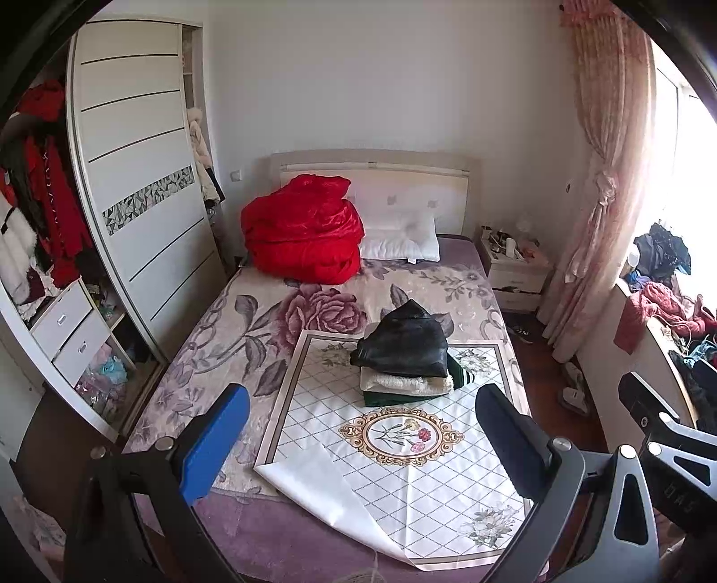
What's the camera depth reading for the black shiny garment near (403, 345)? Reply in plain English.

The black shiny garment near (403, 345) has a depth from the camera of 0.79 metres.

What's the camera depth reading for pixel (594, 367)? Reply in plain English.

Pixel (594, 367) has a depth from the camera of 1.25 metres.

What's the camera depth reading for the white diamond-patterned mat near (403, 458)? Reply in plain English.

The white diamond-patterned mat near (403, 458) has a depth from the camera of 0.69 metres.

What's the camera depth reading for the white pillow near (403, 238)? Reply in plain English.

The white pillow near (403, 238) has a depth from the camera of 1.59 metres.

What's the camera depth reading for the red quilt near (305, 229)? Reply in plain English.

The red quilt near (305, 229) has a depth from the camera of 1.29 metres.

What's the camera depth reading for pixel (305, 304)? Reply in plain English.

Pixel (305, 304) has a depth from the camera of 1.28 metres.

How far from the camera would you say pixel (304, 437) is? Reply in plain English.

The z-distance from the camera to pixel (304, 437) is 0.77 metres.

